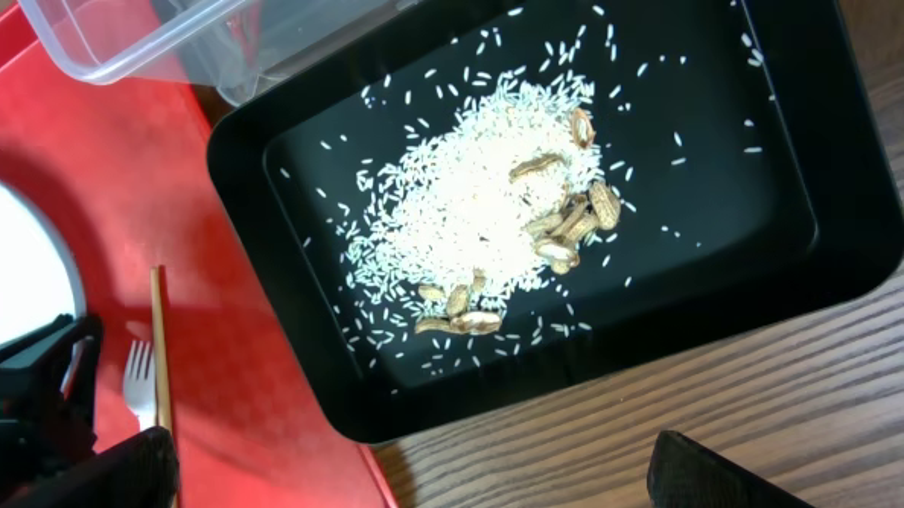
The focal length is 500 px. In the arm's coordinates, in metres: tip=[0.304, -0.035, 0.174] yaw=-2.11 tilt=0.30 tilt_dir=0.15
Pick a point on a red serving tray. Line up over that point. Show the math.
Red serving tray: pixel (90, 146)
Going straight down, the gripper lands at: (478, 273)
Error right in the image ≈ -0.245 m
Error up in the image ≈ 0.068 m
Image right, in the arm's axes = (cos(yaw), sin(yaw)) = (cos(-2.11), sin(-2.11)) = (-0.513, -0.858)
Image up, in the arm's axes = (-sin(yaw), cos(yaw)) = (0.858, -0.513)
Move = error right * image right + error up * image up = -0.245 * (-0.513, -0.858) + 0.068 * (0.858, -0.513) = (0.184, 0.175) m
Target = tip + move = (0.304, -0.035) + (0.184, 0.175) = (0.488, 0.140) m
Length of the move = sqrt(0.184^2 + 0.175^2) = 0.254 m
Lined up before the move (within 0.02 m)? 0.254 >= 0.02, so no
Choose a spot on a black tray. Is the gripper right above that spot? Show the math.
Black tray: pixel (787, 210)
Going straight down, the gripper lands at: (478, 273)
Error right in the image ≈ 0.145 m
Error up in the image ≈ 0.038 m
Image right, in the arm's axes = (cos(yaw), sin(yaw)) = (cos(-2.11), sin(-2.11)) = (-0.513, -0.858)
Image up, in the arm's axes = (-sin(yaw), cos(yaw)) = (0.858, -0.513)
Move = error right * image right + error up * image up = 0.145 * (-0.513, -0.858) + 0.038 * (0.858, -0.513) = (-0.042, -0.144) m
Target = tip + move = (0.304, -0.035) + (-0.042, -0.144) = (0.262, -0.179) m
Length of the move = sqrt((-0.042)^2 + (-0.144)^2) = 0.150 m
Lined up (within 0.02 m)? 0.150 >= 0.02, so no
